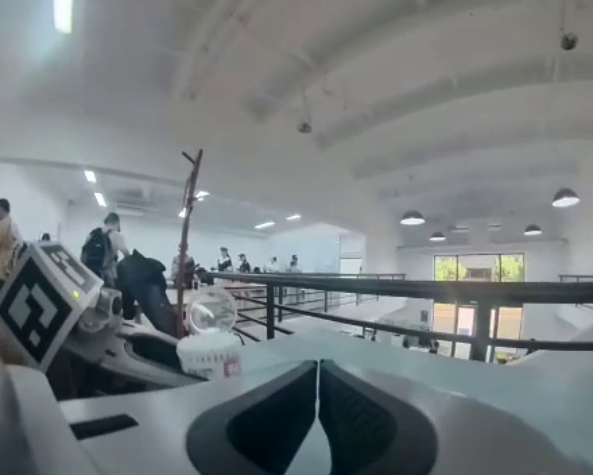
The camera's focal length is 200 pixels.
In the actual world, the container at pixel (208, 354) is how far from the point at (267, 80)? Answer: 352.2 centimeters
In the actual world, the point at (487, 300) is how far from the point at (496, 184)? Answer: 542.3 centimeters
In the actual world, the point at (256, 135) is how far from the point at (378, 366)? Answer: 403.6 centimeters
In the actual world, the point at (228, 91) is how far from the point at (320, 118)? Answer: 159.9 centimeters
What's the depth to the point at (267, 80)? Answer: 268.5 centimeters
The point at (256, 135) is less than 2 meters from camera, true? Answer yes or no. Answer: no
